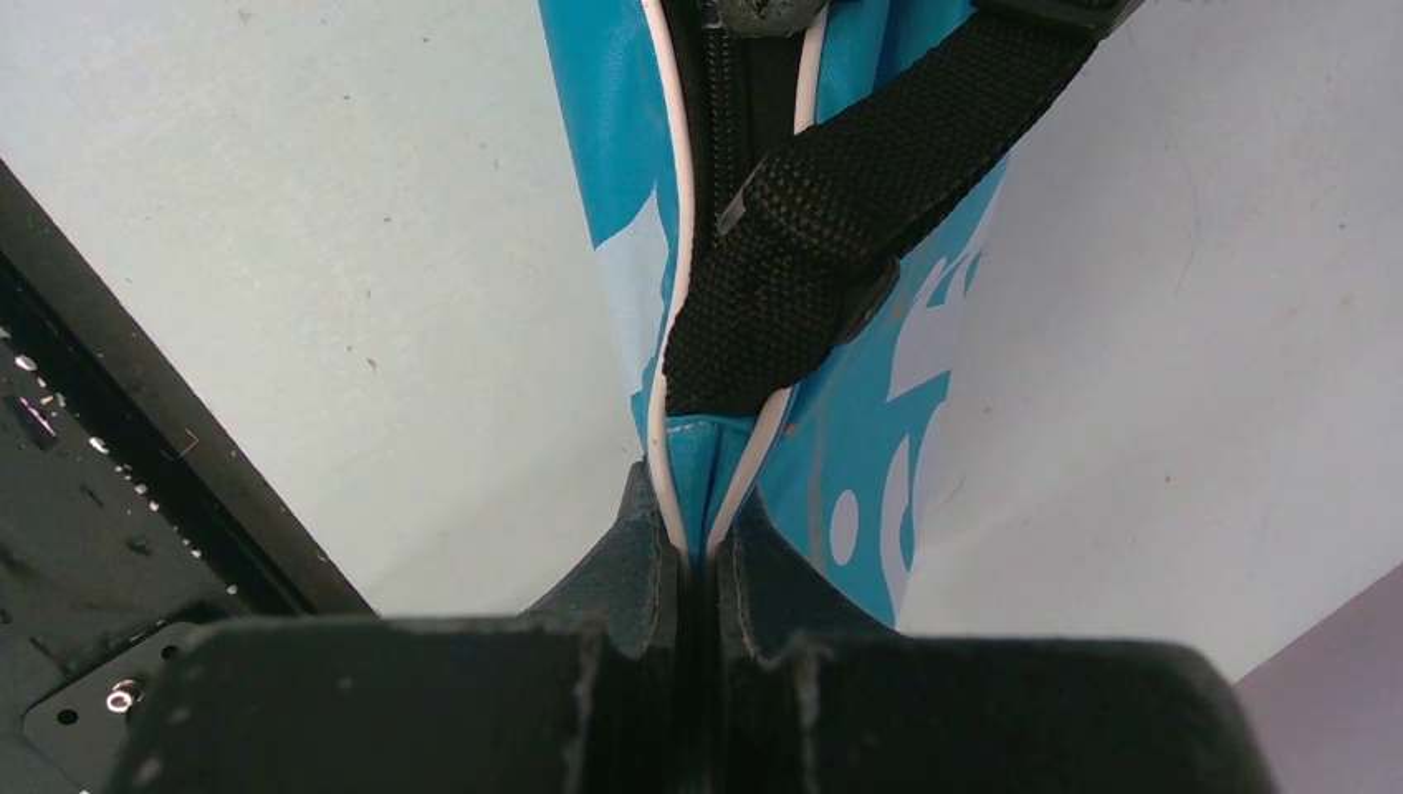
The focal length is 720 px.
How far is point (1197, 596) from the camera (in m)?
0.380
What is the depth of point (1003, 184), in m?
0.303
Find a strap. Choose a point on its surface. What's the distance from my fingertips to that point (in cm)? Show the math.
Where the fingertips would meet: at (700, 478), depth ~ 14.9 cm
Strap: at (859, 186), depth ~ 9.1 cm
Ahead = object depth - fingertip depth = 9.1 - 14.9 = -5.8 cm
Right of the fingertips ~ 2.1 cm
Down from the fingertips ~ -4.4 cm
Total distance = sqrt(ahead**2 + right**2 + down**2) = sqrt((-5.8)**2 + 2.1**2 + (-4.4)**2) = 7.6 cm
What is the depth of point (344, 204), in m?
0.247
